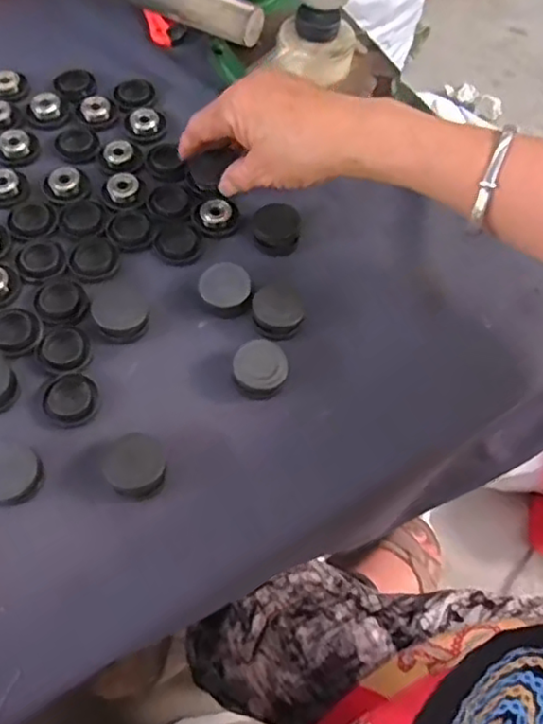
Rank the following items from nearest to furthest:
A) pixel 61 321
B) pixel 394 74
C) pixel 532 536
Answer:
pixel 61 321 < pixel 394 74 < pixel 532 536

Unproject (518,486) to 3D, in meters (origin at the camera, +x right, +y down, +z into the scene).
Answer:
(0.330, 0.166, 0.868)

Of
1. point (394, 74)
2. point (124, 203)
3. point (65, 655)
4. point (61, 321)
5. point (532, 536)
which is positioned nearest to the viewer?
point (65, 655)

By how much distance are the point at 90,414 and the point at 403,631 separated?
25.2cm

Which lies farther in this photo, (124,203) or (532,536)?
(532,536)

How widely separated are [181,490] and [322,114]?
229mm

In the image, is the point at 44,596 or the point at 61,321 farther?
the point at 61,321

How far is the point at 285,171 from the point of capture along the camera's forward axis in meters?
0.387

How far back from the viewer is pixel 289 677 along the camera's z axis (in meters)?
0.421

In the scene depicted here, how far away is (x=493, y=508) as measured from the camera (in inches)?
34.71

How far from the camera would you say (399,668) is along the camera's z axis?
417 mm

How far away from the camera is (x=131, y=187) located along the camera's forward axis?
1.485 ft

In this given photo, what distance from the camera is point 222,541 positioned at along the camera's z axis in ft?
1.236

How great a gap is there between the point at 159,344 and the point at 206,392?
0.145 feet

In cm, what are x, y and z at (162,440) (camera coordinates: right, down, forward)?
(-6.4, 4.6, 38.1)

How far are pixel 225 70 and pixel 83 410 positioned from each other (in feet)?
1.015

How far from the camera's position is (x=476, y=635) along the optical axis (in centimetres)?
42.4

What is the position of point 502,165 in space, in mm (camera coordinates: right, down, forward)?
(122, -104, 340)

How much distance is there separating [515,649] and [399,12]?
29.55 inches

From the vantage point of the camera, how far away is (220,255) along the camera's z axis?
1.441ft

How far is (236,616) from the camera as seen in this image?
43.4cm

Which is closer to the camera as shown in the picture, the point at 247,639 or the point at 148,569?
the point at 148,569

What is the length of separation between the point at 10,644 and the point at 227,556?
119 mm
